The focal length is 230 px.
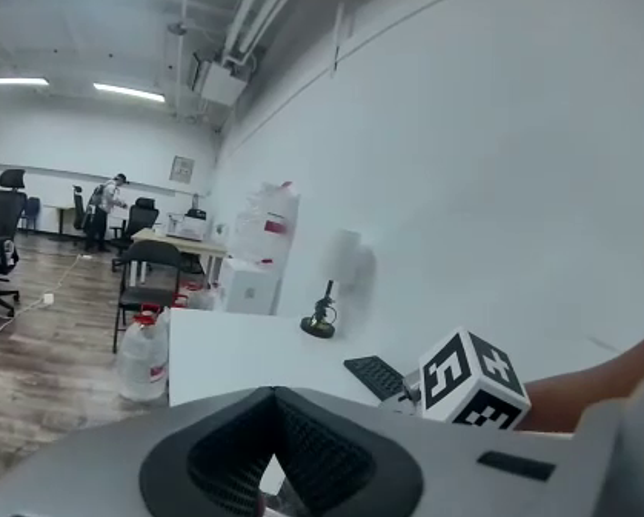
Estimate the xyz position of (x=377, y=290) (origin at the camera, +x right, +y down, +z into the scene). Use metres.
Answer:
(0.186, 0.103, 0.777)

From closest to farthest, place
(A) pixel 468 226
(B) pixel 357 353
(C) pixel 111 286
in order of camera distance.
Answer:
(A) pixel 468 226, (B) pixel 357 353, (C) pixel 111 286

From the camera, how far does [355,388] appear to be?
0.532 meters

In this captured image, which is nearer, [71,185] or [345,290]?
[345,290]

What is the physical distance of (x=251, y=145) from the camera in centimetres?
240.0

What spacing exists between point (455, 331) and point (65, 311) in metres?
2.624

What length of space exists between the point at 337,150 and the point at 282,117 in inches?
40.47

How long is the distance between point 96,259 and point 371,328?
170.83 inches

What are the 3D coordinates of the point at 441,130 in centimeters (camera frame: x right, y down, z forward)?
(38.4, -39.5, 66.8)

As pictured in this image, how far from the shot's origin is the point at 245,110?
310.5 centimetres

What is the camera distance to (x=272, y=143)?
1.831 m

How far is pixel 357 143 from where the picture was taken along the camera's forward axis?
0.979 meters

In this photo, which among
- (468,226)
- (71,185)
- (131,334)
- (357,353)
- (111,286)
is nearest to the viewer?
(468,226)

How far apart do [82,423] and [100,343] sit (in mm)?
787

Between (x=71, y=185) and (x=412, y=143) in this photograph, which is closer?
(x=412, y=143)

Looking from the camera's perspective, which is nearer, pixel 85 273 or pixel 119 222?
pixel 85 273

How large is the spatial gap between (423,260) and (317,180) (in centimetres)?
73.5

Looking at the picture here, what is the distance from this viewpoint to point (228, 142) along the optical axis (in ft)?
12.484

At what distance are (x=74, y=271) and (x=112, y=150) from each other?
9.795 feet

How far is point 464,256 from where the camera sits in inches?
22.60

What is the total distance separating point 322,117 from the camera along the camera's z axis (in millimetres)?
1253

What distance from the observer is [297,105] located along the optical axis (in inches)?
61.37

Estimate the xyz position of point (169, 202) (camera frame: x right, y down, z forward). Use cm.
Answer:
(-325.5, -130.4, 429.8)
